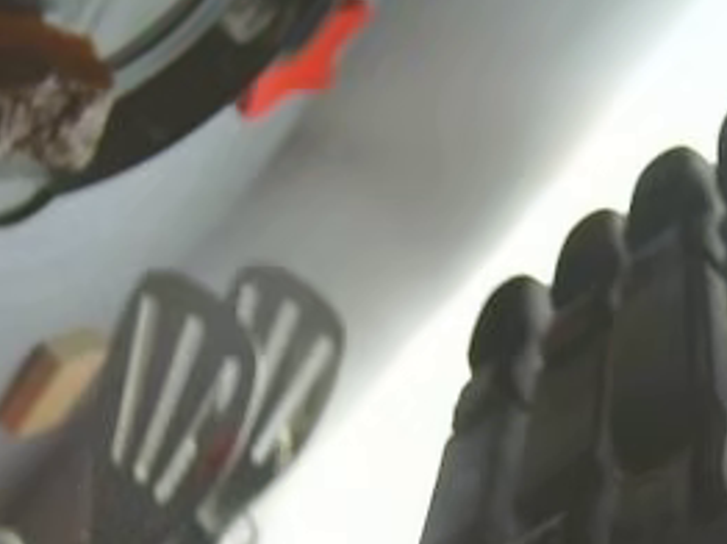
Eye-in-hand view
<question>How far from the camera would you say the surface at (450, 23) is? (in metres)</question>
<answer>0.406 m</answer>
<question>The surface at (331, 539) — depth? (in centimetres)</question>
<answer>50.9 cm</answer>
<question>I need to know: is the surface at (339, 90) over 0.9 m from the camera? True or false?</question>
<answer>False</answer>
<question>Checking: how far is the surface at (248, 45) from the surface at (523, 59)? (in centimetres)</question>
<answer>12.6 cm</answer>
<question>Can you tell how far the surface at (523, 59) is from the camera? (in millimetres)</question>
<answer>400 mm</answer>
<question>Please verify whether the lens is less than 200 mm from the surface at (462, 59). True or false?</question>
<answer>False</answer>
